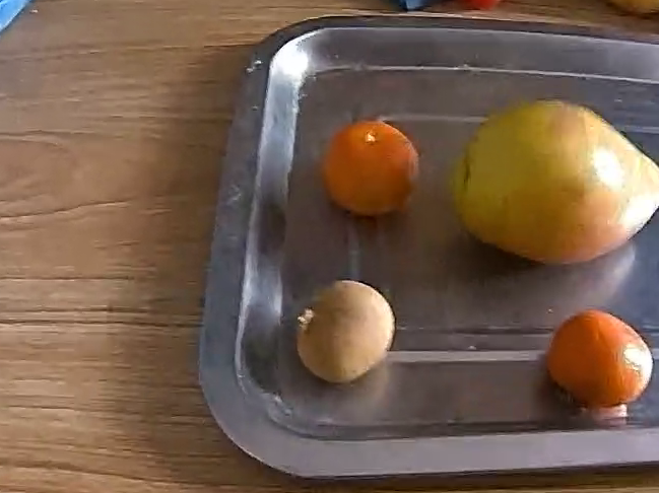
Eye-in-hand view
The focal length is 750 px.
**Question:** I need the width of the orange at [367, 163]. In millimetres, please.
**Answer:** around 33 mm

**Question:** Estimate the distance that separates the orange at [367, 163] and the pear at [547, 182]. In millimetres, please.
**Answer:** around 64 mm

